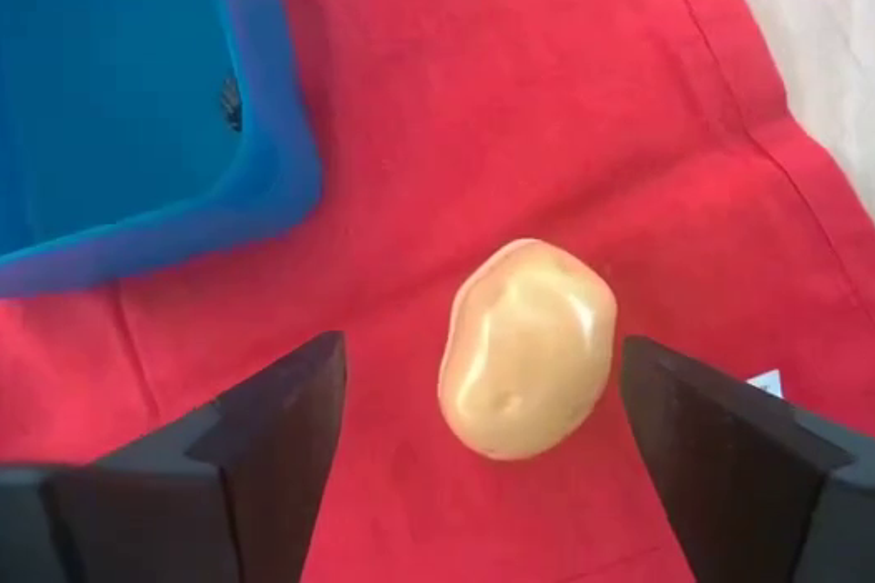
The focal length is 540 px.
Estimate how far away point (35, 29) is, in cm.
20.3
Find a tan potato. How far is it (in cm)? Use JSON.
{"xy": [532, 319], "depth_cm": 13.5}
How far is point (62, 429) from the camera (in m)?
0.19
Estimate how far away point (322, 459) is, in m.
0.10
